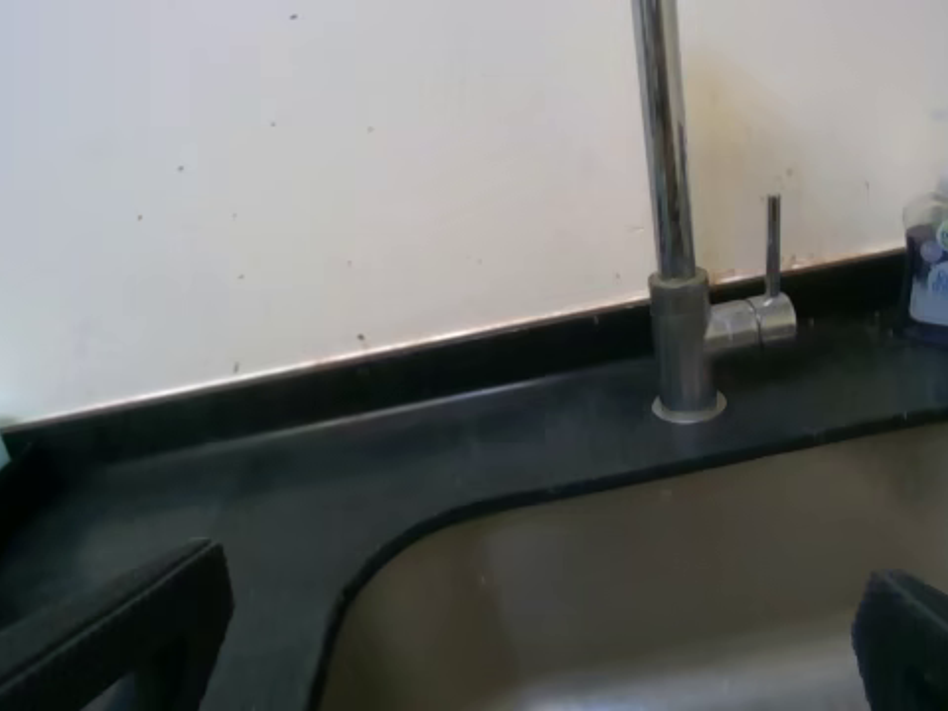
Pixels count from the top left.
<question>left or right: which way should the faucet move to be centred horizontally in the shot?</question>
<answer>left</answer>
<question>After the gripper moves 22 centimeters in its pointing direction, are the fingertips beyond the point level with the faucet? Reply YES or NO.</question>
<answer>NO</answer>
